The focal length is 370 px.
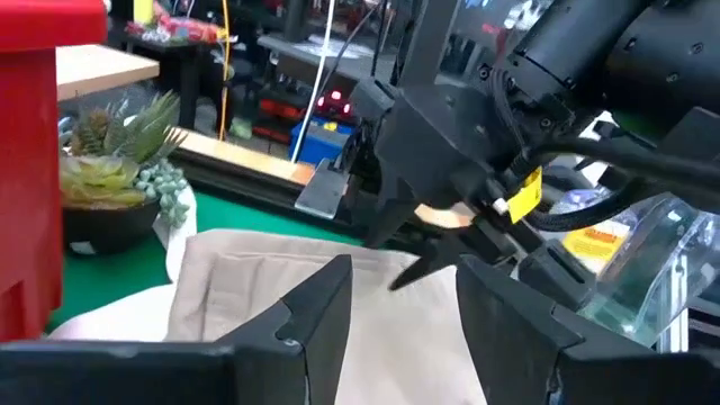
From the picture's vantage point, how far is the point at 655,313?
39.9 centimetres

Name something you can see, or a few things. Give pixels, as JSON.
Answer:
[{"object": "yellow tag", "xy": [520, 195]}]

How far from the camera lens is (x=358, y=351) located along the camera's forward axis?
0.780 feet

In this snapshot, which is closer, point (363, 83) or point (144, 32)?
point (363, 83)

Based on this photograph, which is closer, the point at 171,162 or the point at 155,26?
the point at 171,162

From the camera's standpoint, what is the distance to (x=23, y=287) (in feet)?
0.642

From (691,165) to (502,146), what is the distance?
0.215ft

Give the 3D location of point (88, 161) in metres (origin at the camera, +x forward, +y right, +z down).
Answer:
(0.283, -0.216, -0.035)

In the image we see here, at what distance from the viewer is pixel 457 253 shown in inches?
8.45

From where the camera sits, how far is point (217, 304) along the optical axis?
0.680ft

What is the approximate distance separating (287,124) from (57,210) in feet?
10.238

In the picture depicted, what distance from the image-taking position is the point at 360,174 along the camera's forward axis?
1.412 feet

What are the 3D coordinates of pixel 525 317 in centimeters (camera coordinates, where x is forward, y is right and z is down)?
(6.7, 3.0, 2.0)

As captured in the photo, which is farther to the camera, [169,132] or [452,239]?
[169,132]

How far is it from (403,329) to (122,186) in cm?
25.1

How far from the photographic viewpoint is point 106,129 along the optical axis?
311 mm

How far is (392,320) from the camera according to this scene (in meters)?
0.255

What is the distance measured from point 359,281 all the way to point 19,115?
0.665 feet
